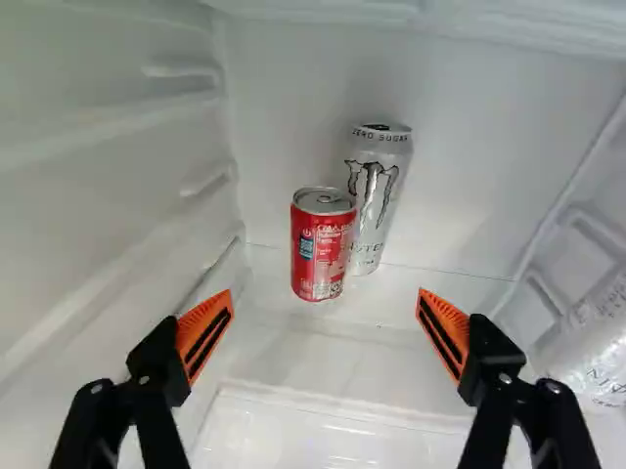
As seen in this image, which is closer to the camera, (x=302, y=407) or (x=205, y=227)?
(x=205, y=227)

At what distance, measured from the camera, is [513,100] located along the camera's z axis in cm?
20.4

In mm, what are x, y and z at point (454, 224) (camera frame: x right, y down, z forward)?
(155, -24, 274)

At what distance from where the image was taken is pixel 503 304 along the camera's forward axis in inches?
12.59

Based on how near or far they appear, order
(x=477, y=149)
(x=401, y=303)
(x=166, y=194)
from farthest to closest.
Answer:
(x=401, y=303)
(x=477, y=149)
(x=166, y=194)

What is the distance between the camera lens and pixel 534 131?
0.704 ft

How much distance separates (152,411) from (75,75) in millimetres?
159

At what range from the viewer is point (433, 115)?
8.62 inches

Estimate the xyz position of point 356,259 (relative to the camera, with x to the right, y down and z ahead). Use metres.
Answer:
(0.035, 0.016, 0.246)

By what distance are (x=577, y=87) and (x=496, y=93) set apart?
67 millimetres

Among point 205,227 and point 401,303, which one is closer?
point 205,227

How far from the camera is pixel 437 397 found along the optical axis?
327mm

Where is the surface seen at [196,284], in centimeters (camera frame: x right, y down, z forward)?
(-13.0, 4.1, 23.8)

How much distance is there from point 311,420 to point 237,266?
22.6 centimetres

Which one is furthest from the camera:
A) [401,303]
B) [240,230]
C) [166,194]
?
[401,303]

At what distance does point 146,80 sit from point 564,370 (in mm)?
357

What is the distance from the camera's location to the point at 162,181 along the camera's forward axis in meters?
0.176

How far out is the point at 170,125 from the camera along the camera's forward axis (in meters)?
0.174

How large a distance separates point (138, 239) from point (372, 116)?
22.4 cm

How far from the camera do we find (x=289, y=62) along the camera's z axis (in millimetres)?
210

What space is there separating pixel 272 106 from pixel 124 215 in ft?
0.540

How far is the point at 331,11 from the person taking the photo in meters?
0.153

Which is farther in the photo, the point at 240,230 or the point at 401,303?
the point at 401,303
